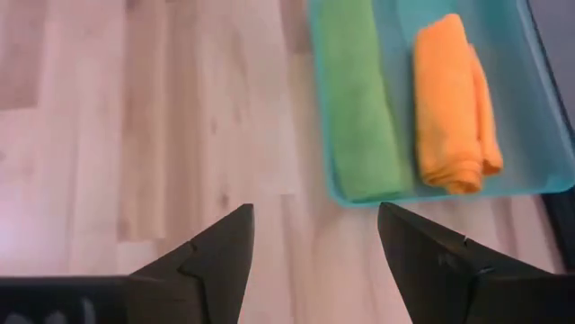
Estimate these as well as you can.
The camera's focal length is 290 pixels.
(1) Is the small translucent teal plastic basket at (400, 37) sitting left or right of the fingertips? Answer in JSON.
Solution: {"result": "right"}
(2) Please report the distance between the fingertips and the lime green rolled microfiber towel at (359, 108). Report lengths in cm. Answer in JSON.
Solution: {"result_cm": 17.6}
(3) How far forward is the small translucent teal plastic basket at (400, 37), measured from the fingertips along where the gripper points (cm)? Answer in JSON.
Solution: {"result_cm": 25.7}
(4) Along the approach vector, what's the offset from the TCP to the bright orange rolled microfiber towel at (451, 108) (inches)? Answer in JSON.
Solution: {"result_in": 6.2}
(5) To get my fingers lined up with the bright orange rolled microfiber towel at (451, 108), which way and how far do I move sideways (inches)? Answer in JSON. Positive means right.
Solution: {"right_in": 5.2}
